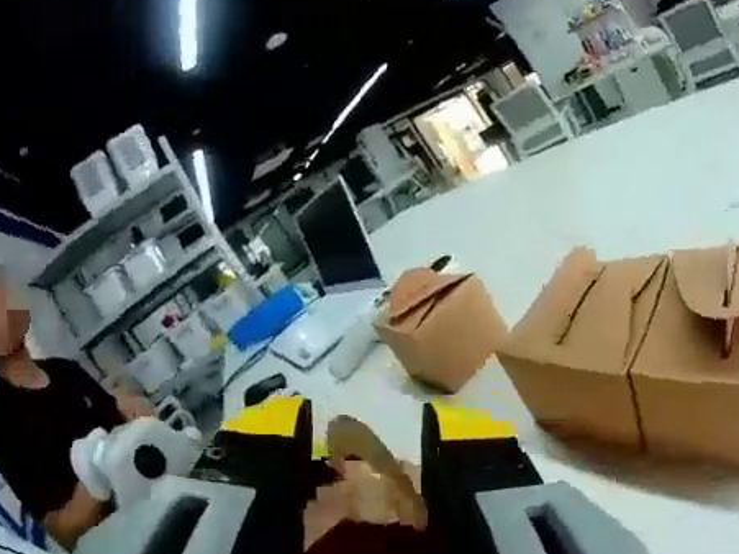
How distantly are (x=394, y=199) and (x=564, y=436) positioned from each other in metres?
5.208

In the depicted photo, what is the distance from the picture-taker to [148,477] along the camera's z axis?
15.6 centimetres

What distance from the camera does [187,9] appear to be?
1.420 m

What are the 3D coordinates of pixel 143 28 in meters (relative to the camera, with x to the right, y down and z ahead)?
(-1.533, -1.609, 1.480)

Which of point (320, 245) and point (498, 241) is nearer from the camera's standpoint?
point (498, 241)

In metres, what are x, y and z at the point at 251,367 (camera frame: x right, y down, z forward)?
(-0.309, 0.246, 0.858)

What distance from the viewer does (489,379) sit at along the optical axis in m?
0.312

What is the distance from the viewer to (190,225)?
3.438 meters

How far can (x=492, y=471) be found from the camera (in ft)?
0.226

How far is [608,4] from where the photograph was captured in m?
1.885

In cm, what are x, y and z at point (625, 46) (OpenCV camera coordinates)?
(241.1, -203.9, 198.7)

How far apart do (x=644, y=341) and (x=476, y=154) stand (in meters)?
5.418

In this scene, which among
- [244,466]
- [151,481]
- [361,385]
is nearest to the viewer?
[244,466]

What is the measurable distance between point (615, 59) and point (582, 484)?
136.34 inches

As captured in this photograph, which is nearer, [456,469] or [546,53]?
[456,469]

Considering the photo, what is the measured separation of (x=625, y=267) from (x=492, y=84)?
5.650 meters

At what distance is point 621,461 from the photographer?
0.146m

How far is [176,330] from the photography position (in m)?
1.947

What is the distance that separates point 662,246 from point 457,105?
5392 mm

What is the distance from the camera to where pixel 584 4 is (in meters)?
2.117

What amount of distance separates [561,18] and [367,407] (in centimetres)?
496.4

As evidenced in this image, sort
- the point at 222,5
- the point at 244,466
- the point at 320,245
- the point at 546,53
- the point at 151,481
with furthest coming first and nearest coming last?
1. the point at 546,53
2. the point at 222,5
3. the point at 320,245
4. the point at 151,481
5. the point at 244,466

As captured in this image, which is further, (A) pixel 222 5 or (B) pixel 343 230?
(A) pixel 222 5
